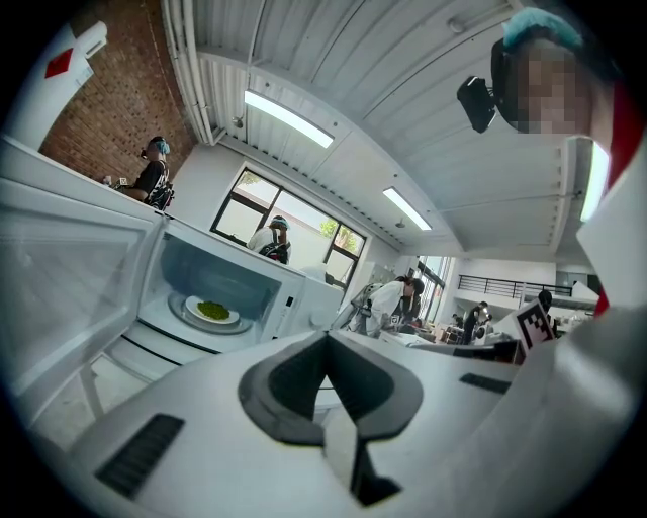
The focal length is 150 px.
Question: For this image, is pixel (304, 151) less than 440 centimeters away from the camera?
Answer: yes

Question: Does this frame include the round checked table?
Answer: no

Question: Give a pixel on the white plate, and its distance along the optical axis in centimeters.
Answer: (233, 318), 36 centimeters

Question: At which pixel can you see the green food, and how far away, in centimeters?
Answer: (211, 310), 34 centimeters

